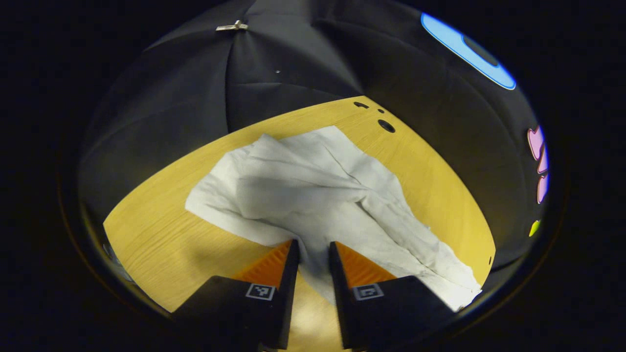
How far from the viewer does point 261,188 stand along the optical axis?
14.5 centimetres

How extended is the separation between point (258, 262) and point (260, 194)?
7.2 centimetres

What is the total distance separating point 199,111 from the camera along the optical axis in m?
0.339

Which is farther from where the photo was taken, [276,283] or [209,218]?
[209,218]

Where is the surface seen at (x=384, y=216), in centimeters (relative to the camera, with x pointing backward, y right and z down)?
(-16.3, 8.3, 5.0)

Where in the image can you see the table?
(161,244)

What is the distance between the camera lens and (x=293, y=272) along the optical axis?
0.092 metres

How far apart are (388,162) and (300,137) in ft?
0.553

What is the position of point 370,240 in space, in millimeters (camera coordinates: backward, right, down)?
(-147, 62, 76)

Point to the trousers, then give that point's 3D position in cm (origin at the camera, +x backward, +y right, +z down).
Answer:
[303, 191], at (-15.5, -0.9, 1.5)

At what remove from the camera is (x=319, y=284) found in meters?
0.109

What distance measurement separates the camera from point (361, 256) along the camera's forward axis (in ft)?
0.339

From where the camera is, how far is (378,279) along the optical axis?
7.0 centimetres

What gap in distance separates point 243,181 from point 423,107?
51.9 centimetres

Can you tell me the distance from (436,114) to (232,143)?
20.68 inches

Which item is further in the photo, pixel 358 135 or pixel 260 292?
pixel 358 135

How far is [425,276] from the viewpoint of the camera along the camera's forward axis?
0.123m

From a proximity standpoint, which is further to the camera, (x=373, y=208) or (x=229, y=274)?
(x=373, y=208)

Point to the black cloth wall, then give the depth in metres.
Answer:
[274,63], 0.381 metres

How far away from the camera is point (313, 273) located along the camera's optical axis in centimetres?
11.5
